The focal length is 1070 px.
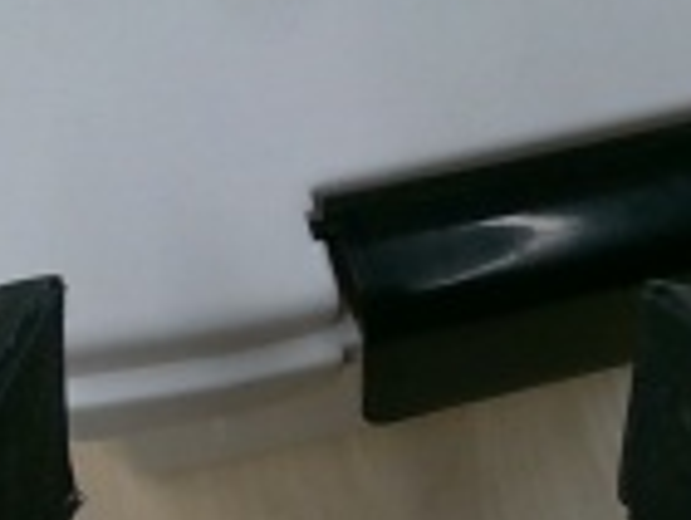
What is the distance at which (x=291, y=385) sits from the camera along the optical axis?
15.6 centimetres

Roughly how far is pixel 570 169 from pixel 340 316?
0.127 feet

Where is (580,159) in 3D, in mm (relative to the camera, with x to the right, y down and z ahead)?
(33, -14, 156)

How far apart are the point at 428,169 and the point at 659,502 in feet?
0.217

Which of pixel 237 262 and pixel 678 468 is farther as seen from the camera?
pixel 237 262

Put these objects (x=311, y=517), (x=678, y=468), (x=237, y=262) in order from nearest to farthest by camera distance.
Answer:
(x=678, y=468)
(x=237, y=262)
(x=311, y=517)

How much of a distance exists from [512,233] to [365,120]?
0.026 meters

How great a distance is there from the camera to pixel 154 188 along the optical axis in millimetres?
147

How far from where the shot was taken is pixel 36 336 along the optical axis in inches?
3.46

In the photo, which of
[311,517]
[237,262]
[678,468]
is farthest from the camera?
[311,517]

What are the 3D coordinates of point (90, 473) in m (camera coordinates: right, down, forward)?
(-0.068, 0.056, 0.277)

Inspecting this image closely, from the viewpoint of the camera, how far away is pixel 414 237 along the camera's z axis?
14.9 centimetres

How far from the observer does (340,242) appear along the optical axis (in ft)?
0.483

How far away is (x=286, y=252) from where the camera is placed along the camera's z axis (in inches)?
5.77

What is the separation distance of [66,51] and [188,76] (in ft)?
0.060

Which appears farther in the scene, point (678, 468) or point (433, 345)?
point (433, 345)

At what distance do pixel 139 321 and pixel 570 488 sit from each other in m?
0.180

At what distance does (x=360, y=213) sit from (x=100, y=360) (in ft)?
0.135

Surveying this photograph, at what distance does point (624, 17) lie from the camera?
0.544ft

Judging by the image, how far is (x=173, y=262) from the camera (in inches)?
5.67

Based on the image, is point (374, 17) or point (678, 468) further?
point (374, 17)

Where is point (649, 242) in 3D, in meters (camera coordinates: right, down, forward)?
(0.042, -0.002, 0.154)

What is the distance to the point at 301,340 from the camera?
0.151 m
